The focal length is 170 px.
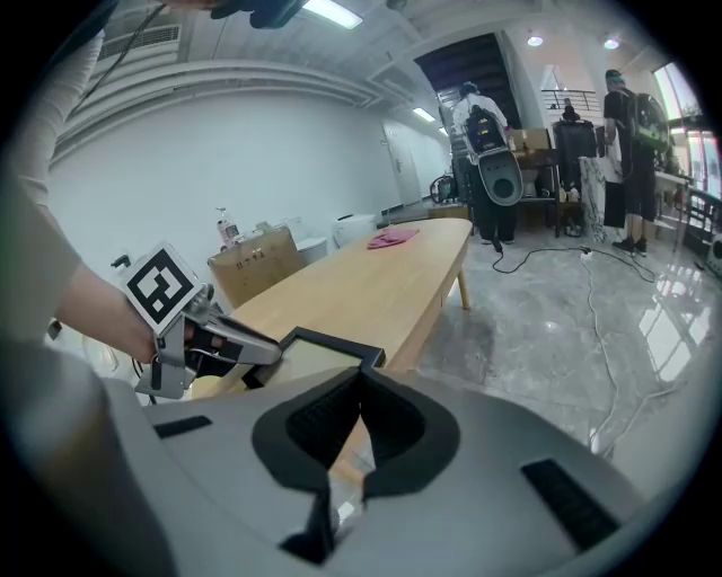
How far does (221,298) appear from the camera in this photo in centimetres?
139.1

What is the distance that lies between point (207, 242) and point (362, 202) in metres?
2.209

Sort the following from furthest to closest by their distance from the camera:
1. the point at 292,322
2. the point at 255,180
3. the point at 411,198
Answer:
the point at 411,198 → the point at 255,180 → the point at 292,322

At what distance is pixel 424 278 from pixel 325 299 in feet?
0.645

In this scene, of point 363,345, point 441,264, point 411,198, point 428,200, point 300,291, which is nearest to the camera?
point 363,345

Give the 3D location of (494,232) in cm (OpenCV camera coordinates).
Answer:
(120.9, -47.4, 127.2)

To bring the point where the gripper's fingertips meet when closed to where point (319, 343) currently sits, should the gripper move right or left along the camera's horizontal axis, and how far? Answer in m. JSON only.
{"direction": "left", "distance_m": 0.045}

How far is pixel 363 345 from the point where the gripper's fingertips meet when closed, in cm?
7.4

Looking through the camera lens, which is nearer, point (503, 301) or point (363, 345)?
point (363, 345)

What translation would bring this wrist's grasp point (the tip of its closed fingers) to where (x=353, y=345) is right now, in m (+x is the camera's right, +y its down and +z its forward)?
(-0.001, 0.014, 0.077)

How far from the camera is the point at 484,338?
58.7 centimetres

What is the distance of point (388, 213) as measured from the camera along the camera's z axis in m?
3.064

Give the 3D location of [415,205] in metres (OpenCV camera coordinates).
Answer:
(1.219, -1.770, 3.492)

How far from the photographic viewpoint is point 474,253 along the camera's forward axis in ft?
4.192

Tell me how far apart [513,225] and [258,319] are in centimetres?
189.5

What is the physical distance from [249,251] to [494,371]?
51.96 inches

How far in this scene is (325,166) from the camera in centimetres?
201.9

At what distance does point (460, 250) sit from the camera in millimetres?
371

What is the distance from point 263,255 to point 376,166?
2.819 meters

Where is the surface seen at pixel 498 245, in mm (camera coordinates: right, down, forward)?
(1182, -345, 1216)

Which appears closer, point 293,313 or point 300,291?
point 293,313

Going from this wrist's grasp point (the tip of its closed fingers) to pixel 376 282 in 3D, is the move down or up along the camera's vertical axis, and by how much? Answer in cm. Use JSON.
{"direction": "up", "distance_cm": 5.9}

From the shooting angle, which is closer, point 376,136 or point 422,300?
point 422,300

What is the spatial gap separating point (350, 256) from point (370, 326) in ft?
1.229

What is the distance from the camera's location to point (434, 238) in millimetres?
490

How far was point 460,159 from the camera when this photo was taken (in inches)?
53.07

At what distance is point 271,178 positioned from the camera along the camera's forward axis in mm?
1567
